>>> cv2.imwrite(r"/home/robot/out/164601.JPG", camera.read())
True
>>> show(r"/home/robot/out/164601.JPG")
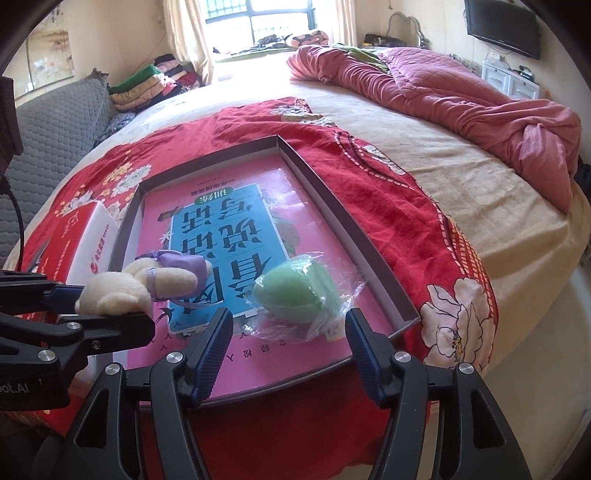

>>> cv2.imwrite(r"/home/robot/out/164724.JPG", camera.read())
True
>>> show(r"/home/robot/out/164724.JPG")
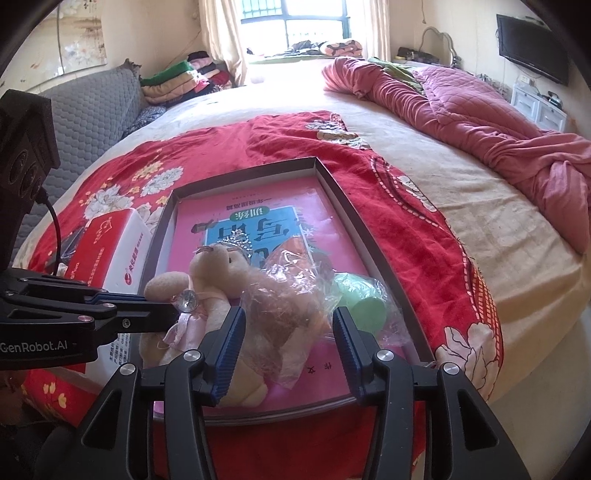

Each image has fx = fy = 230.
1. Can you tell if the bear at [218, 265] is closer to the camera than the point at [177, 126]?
Yep
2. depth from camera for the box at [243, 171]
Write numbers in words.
Thirty-one centimetres
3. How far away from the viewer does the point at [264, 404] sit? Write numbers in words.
Fourteen centimetres
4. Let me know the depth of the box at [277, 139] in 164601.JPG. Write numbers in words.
Thirty centimetres
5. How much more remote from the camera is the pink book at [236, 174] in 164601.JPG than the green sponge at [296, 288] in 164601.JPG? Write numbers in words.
Sixteen centimetres
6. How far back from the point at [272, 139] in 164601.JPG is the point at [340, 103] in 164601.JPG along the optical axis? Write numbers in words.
Twenty-three centimetres
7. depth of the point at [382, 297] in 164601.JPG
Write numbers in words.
Fifteen centimetres
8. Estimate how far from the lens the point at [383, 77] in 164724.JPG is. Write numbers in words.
Sixty-three centimetres
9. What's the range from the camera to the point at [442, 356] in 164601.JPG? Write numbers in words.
Twelve centimetres
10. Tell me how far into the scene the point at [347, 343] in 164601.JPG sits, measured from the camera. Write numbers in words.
Fourteen centimetres
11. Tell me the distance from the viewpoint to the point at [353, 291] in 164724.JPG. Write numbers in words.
Fifteen centimetres
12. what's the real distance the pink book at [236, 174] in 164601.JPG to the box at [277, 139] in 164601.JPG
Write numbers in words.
Eight centimetres
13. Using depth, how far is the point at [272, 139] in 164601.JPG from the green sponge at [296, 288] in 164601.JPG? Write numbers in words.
Twenty-six centimetres
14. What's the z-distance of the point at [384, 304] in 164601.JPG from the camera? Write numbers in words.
Fifteen centimetres
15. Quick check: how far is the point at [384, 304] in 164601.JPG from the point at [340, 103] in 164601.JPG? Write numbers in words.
Sixty centimetres
